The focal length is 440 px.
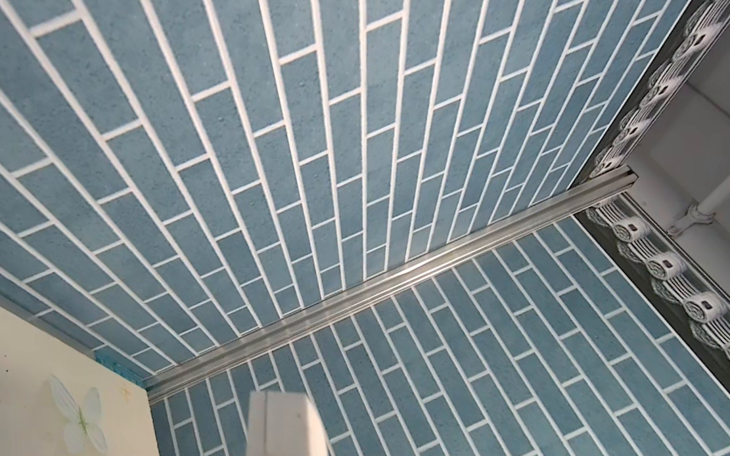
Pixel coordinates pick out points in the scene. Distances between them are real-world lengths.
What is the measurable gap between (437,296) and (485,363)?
130 millimetres

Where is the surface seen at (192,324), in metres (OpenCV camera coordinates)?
(-0.274, 0.144, 0.654)

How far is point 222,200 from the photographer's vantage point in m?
0.48

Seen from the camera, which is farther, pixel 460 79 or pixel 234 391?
pixel 234 391

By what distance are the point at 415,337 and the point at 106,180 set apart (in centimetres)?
56.2

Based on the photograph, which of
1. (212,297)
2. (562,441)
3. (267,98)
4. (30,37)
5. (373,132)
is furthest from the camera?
(562,441)

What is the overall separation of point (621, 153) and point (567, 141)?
0.638 ft

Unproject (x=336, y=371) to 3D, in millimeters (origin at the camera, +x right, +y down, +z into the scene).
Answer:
(-53, 237, 754)

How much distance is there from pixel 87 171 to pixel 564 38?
20.50 inches

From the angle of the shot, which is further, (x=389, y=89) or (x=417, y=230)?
(x=417, y=230)

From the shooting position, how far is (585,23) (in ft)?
1.81

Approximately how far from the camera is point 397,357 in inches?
30.12

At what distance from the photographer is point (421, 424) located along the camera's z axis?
71.1cm

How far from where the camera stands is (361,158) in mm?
545

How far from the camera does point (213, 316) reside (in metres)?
0.66

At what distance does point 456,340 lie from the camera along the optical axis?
78.1 centimetres

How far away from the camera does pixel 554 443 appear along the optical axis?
70.0 cm

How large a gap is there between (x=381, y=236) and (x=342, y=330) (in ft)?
0.63

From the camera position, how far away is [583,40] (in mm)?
573

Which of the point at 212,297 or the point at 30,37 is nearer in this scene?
the point at 30,37

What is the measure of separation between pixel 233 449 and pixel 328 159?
48.6 centimetres

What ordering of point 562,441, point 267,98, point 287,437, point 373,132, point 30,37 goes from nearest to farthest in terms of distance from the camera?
point 287,437
point 30,37
point 267,98
point 373,132
point 562,441

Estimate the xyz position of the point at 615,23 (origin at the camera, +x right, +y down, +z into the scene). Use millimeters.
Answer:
(272, -210, 578)
